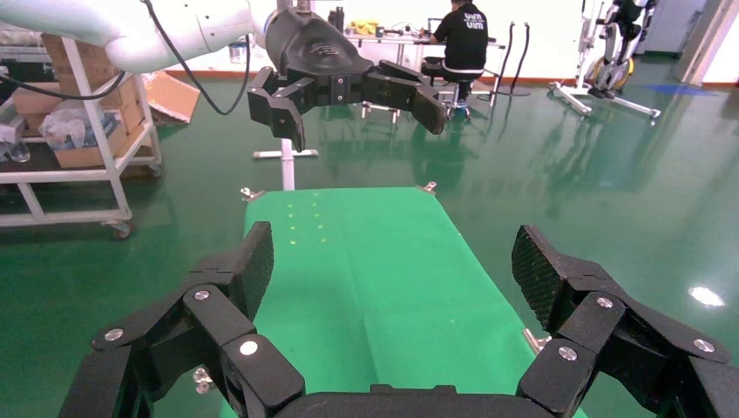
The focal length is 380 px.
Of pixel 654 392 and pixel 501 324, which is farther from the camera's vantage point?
pixel 501 324

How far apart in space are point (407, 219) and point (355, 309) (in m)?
0.379

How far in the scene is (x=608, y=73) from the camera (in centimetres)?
412.5

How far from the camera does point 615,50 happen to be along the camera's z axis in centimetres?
398.8

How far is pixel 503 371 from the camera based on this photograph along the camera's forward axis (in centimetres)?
70.7

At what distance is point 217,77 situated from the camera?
4.055 m

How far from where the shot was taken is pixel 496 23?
4.193m

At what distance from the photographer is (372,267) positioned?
0.954 metres

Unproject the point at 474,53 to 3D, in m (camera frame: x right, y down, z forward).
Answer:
(0.843, -1.317, 3.115)

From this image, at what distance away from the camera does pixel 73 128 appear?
1.753m

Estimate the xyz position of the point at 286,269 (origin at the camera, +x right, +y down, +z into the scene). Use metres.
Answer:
(-0.215, 0.141, 0.954)

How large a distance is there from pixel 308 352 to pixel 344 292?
17.8cm

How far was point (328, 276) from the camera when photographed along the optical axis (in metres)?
0.927

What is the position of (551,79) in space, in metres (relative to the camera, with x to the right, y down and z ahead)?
(2.183, -1.631, 4.601)

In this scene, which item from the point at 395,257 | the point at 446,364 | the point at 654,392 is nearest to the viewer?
the point at 654,392

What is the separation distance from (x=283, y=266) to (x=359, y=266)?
191mm

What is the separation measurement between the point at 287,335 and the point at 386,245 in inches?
14.57

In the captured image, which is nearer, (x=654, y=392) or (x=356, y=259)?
(x=654, y=392)

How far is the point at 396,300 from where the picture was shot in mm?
861

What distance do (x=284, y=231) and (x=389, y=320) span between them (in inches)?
17.33

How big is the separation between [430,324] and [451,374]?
4.69 inches

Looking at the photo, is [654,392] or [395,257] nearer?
[654,392]

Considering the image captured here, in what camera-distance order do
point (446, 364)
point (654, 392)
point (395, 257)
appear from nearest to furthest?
point (654, 392)
point (446, 364)
point (395, 257)
